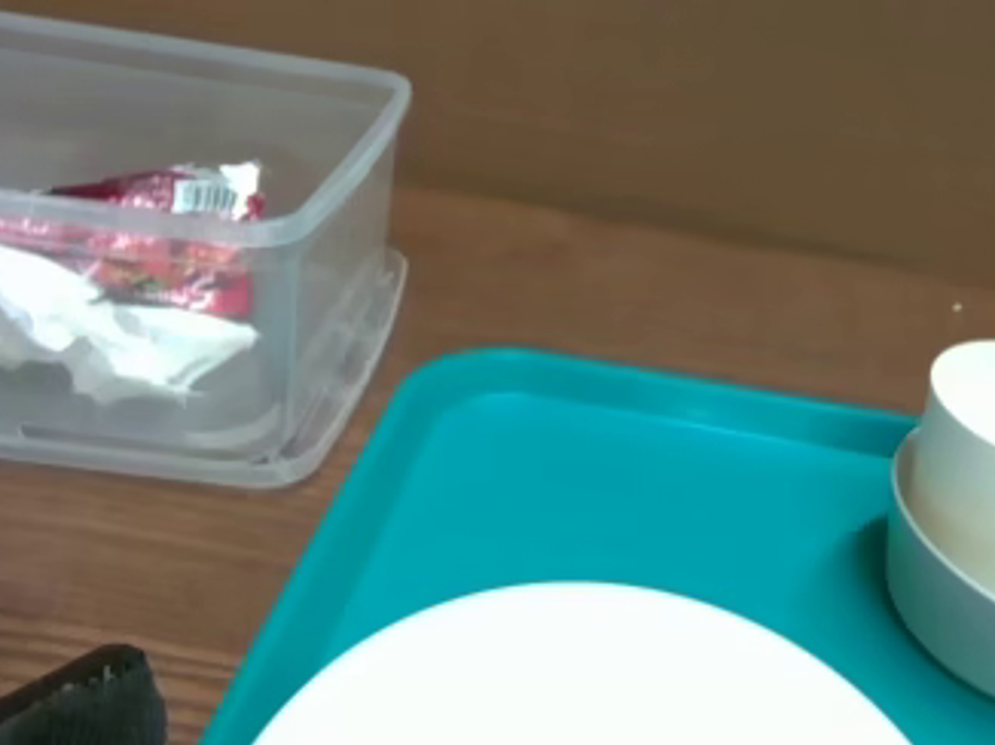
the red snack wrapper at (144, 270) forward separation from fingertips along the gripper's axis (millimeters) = 227
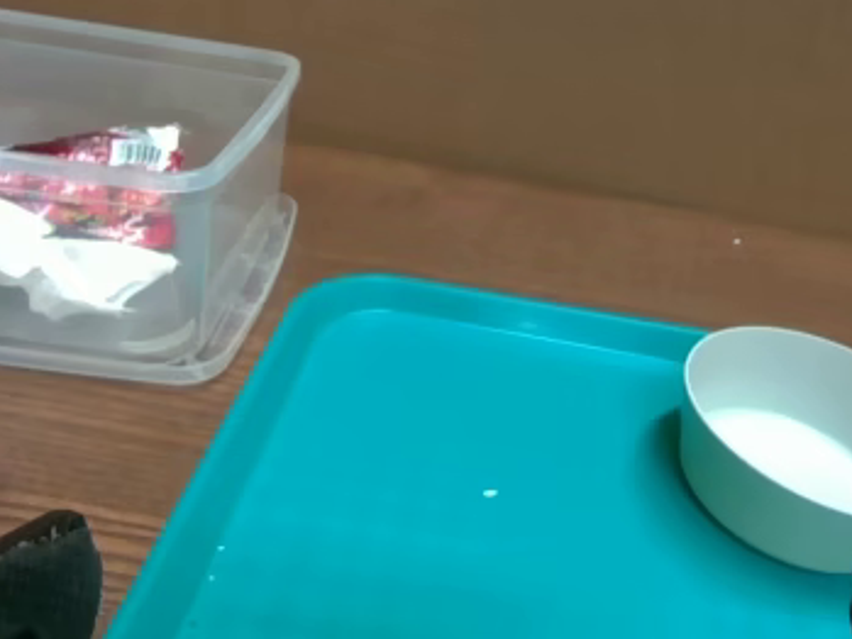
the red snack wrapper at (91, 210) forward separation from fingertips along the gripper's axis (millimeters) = 228
